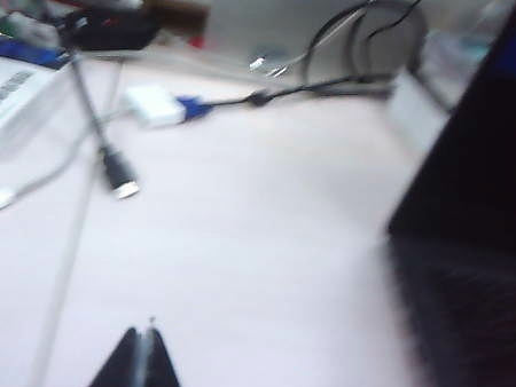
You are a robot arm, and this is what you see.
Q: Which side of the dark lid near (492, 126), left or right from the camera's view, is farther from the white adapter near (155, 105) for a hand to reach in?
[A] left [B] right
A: B
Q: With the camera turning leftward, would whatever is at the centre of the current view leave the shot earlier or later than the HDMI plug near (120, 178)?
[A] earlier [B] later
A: A
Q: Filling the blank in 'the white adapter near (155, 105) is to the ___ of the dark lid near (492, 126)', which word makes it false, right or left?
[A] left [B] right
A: B
